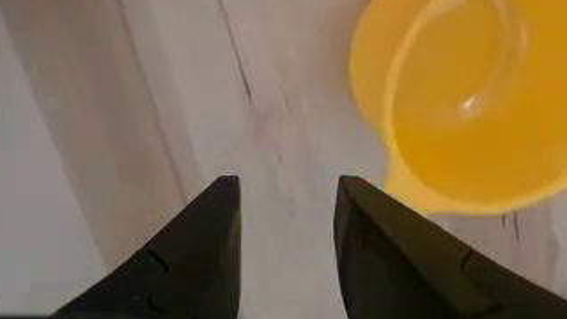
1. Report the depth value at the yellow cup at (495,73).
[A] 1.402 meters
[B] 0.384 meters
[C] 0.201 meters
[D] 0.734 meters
C
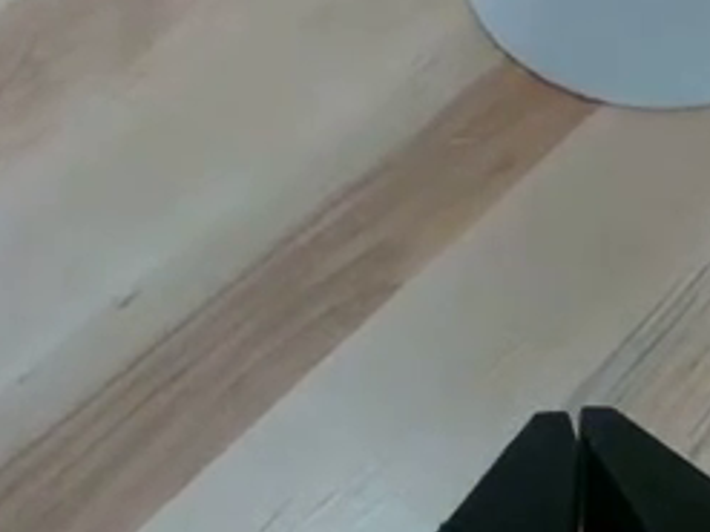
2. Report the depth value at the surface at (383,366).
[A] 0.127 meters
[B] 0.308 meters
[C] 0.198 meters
C
